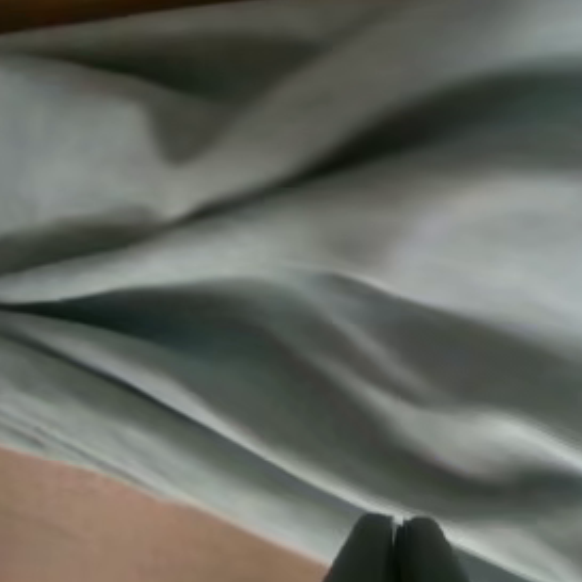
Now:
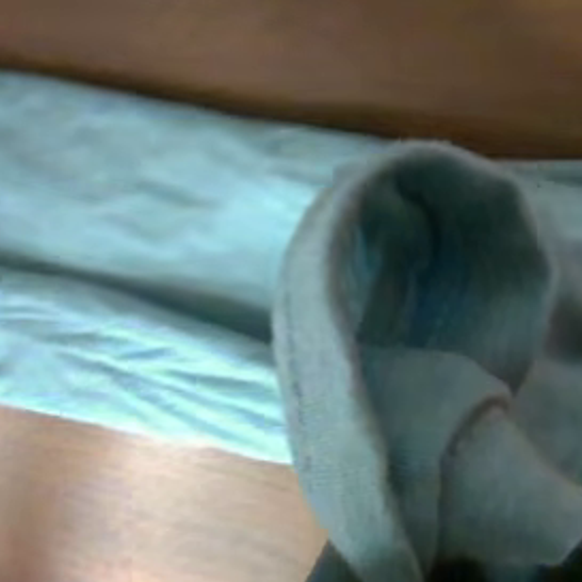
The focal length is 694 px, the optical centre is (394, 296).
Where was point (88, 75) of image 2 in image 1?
out of view
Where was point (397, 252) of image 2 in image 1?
moved
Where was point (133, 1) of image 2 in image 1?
out of view
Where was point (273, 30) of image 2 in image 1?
out of view
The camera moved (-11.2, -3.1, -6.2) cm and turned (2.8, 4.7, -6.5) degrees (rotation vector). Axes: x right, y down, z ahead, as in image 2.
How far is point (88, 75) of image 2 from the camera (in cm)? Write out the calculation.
Match in image 1: out of view, so can't triangulate
Depth by eye ~ 24.0 cm
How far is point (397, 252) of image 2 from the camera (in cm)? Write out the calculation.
Match in image 1: it moved, so can't triangulate
Depth by eye ~ 12.0 cm
